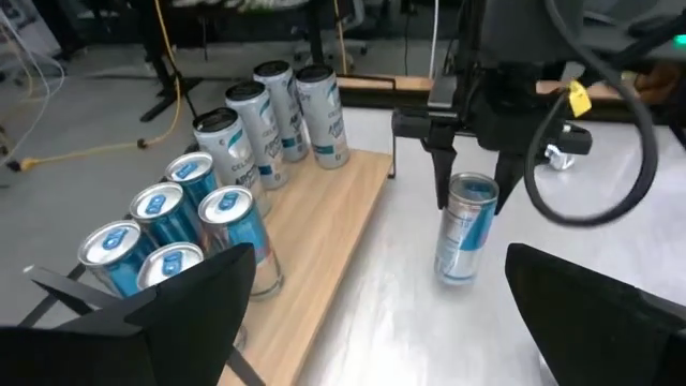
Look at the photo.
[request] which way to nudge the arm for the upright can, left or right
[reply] right
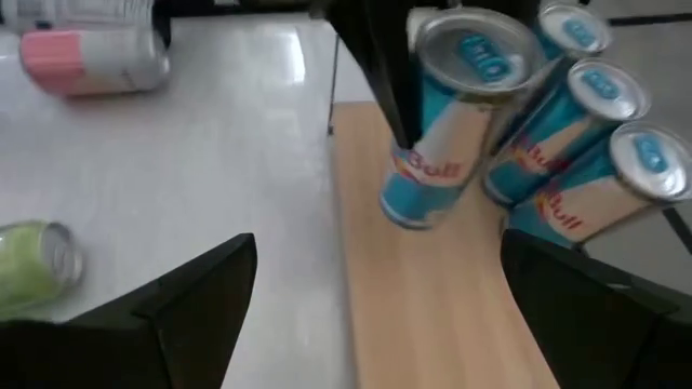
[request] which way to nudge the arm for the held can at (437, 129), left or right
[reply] right
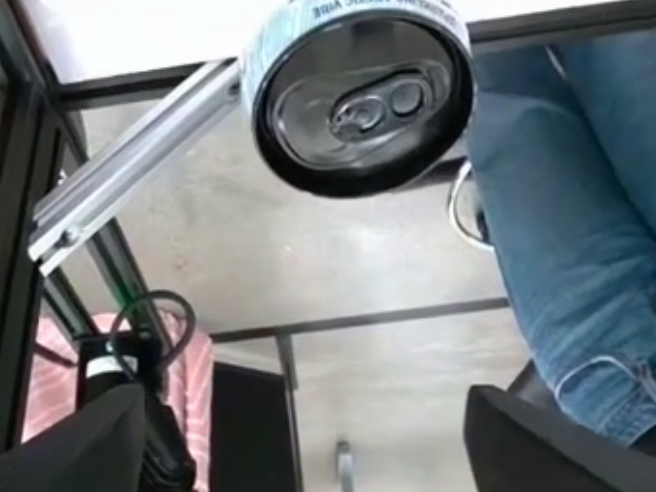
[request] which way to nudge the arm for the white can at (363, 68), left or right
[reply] right
